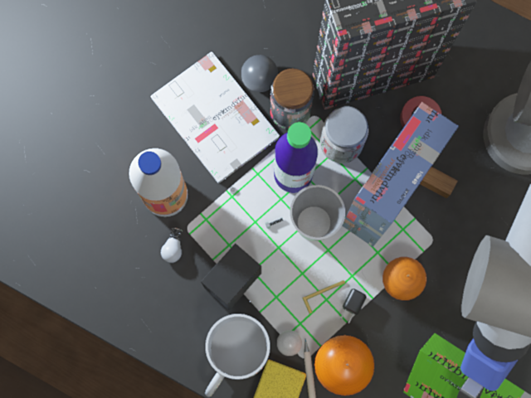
Input: Which object lies further away from the lens, the box at 382,45 or point 522,212? Tell me briefly.
Output: The box at 382,45.
Input: Can you tell how far the ball at 289,342 is from the camera? Tell me briefly.
Output: It's about 1.33 meters away.
Input: Guess how far the charger at 353,302 is from the lens. Tell me briefly.
Output: It's about 1.36 meters away.
Input: camera to the cup at 317,212 distance pls
Tell me briefly.
Output: Roughly 1.40 meters.
Input: Are the camera and point 497,146 separated by more than 2 meters? Yes or no?
Output: No
Input: Distance of point 338,134 from the lens? Tell me briefly.
Output: Around 1.33 meters.
